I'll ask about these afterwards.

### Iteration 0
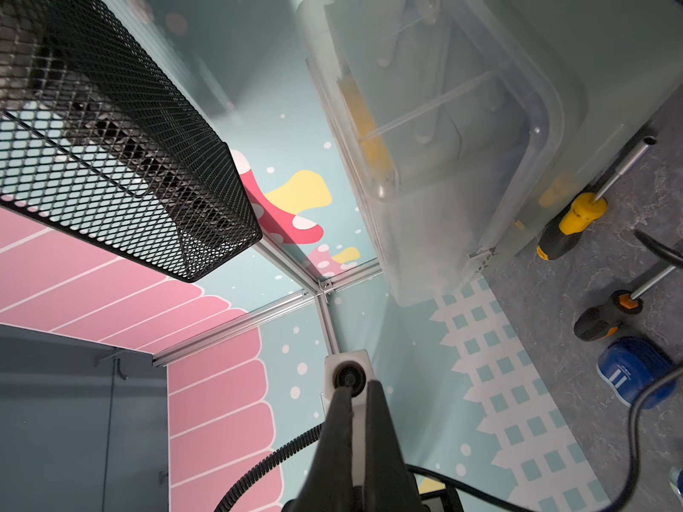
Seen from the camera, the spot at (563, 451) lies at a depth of 0.59 metres.
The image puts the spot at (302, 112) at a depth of 0.38 metres.
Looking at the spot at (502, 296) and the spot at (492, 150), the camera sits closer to the spot at (492, 150).
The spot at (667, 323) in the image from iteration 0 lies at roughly 0.25 metres from the camera.

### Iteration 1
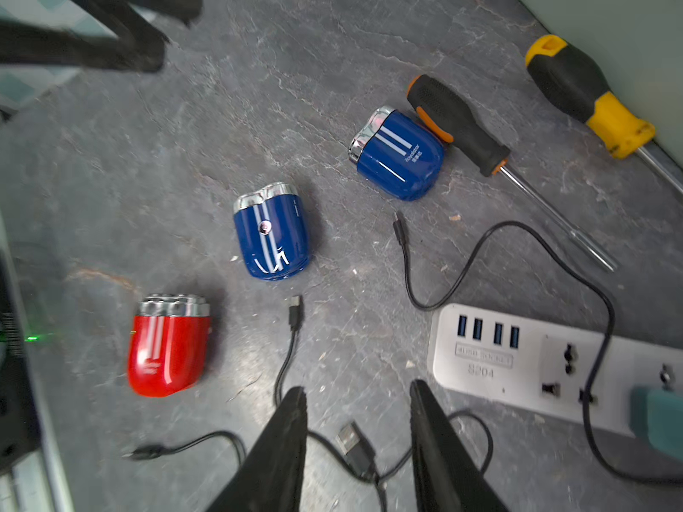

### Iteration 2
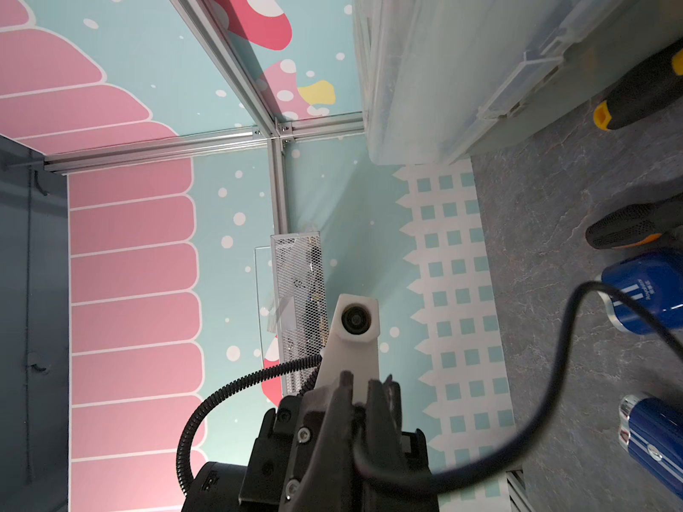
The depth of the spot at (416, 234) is 0.64 metres.
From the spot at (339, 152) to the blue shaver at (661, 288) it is 0.59 metres.
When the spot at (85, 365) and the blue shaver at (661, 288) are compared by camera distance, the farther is the spot at (85, 365).
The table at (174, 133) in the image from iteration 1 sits 0.30 metres from the camera.

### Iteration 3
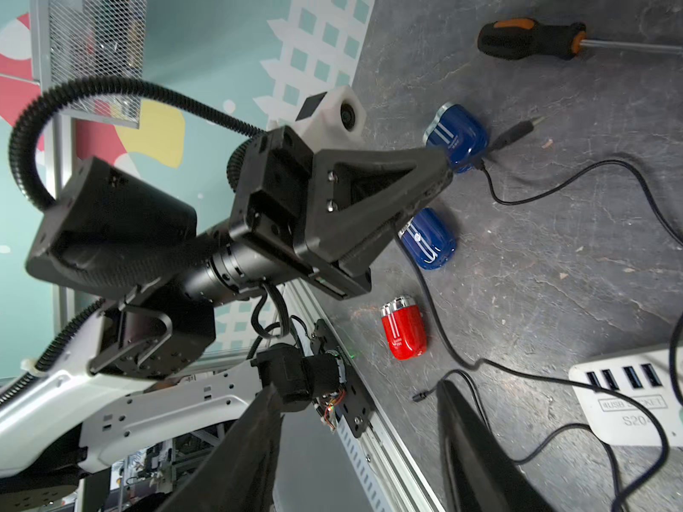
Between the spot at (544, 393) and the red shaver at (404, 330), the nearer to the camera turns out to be the spot at (544, 393).
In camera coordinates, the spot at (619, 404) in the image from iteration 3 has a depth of 0.18 metres.

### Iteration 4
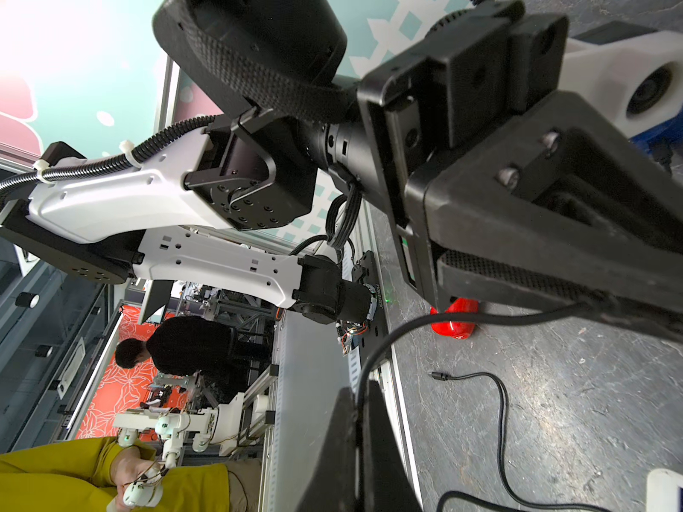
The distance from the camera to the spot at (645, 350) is 0.19 metres.
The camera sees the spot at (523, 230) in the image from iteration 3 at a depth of 0.27 metres.
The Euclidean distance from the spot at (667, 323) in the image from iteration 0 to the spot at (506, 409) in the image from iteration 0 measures 0.48 metres.
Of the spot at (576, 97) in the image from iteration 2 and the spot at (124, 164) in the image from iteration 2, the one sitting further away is the spot at (124, 164) in the image from iteration 2.
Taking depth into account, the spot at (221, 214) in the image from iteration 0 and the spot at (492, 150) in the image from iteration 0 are 0.21 metres apart.
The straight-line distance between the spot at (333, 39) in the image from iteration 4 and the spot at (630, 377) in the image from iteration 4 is 0.27 metres.
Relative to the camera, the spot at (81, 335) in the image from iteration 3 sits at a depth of 0.25 metres.
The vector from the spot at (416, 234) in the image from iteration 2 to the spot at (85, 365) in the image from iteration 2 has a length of 0.81 metres.
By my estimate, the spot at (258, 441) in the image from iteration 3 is 0.08 metres from the camera.
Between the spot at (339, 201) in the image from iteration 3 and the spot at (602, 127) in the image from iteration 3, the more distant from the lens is the spot at (602, 127) in the image from iteration 3.
